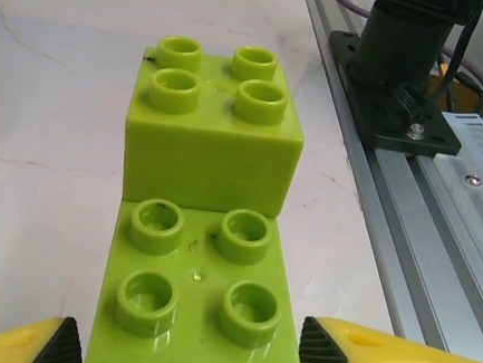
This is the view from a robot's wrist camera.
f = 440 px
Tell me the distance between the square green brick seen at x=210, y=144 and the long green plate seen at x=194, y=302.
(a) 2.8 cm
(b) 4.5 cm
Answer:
(a) 2.8 cm
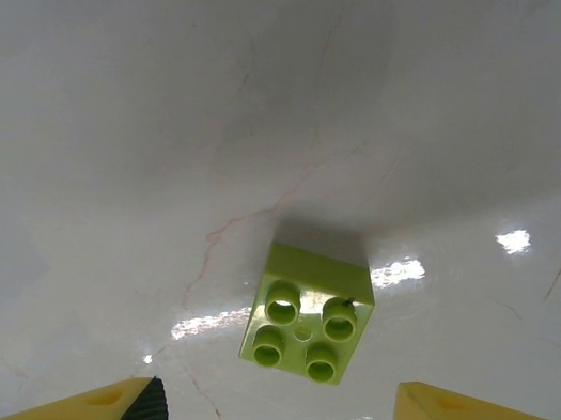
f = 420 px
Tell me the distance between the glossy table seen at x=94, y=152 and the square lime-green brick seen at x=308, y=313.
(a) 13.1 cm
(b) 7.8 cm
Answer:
(b) 7.8 cm
